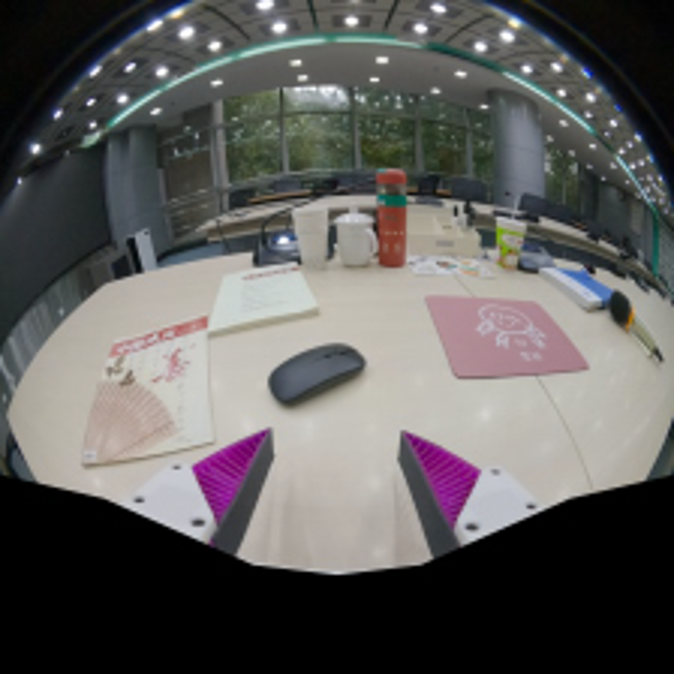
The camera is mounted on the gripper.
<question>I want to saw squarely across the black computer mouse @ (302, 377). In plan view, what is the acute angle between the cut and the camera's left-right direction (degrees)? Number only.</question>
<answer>64</answer>
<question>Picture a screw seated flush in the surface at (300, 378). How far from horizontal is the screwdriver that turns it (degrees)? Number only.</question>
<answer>73</answer>
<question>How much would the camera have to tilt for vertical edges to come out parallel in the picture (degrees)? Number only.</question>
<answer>35</answer>
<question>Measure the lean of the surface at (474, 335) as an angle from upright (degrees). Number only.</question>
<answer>89</answer>
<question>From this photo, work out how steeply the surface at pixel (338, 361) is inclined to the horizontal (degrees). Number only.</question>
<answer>12</answer>
